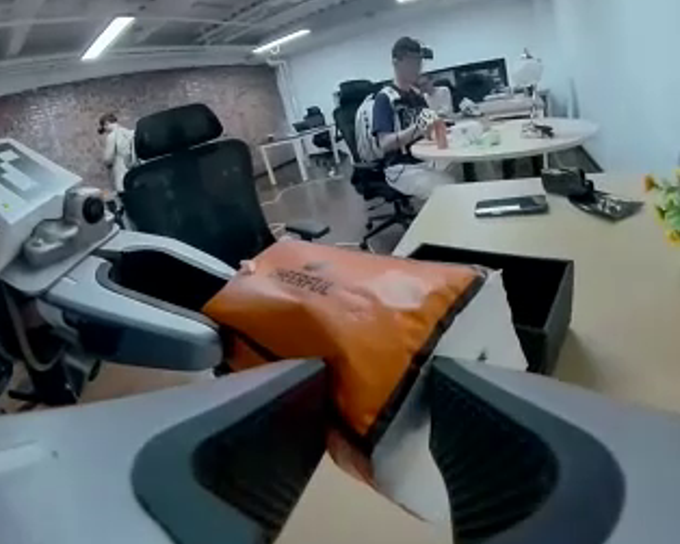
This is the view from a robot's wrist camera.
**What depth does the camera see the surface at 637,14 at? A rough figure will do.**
1.0 m

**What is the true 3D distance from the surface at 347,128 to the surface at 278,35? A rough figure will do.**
3.8 m

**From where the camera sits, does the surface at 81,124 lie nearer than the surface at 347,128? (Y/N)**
N

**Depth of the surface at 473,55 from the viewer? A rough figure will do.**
3.8 m

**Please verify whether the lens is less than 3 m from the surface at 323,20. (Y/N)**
N

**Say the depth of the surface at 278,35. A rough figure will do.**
4.5 m

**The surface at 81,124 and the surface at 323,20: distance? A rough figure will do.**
3.9 m

